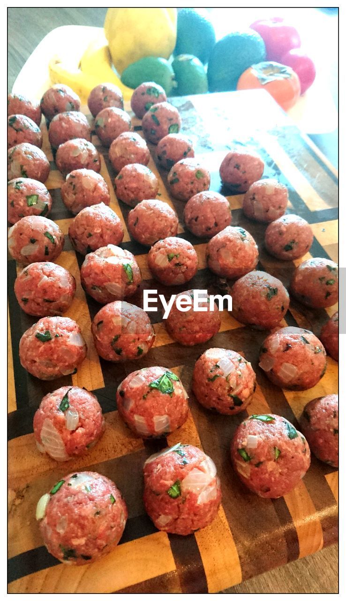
The blurred background fruit at (195, 34) lies at roughly 0.649 m from the camera.
Seen from the camera, the fruit on table at (139, 34) lies at a depth of 0.616 m.
The teal fruit at (234, 59) is at a depth of 0.654 m.
Measured from the camera, the orange persimmon is 0.647 m away.
Taking depth into account, the blurred background fruit at (195, 34) and the teal fruit at (234, 59) are 0.056 m apart.
The camera sees the spot at (280, 371) at a depth of 0.411 m.
The range from the camera to the spot at (71, 354) is 0.402 m.
From the viewpoint of this photo, the spot at (245, 261) is 0.459 m away.
